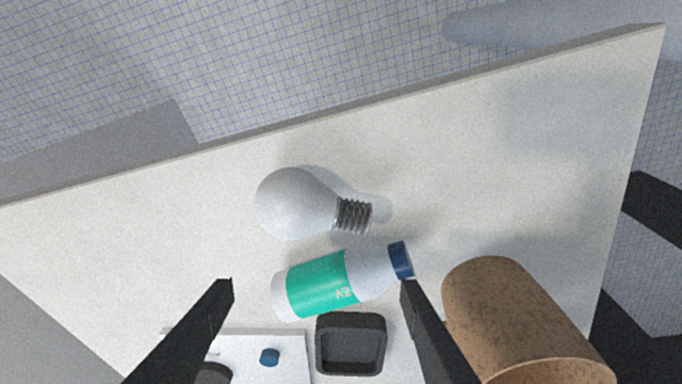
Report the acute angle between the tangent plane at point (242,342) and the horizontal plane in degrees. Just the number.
0
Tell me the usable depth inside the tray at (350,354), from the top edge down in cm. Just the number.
1.3
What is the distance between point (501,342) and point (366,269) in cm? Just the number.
10.2
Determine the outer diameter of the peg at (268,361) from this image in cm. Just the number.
2.2
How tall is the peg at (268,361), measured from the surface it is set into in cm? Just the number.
0.9
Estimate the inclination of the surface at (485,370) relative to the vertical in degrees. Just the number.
0
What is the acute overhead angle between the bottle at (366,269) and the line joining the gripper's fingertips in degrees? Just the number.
25
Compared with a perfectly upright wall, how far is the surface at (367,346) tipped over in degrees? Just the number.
90
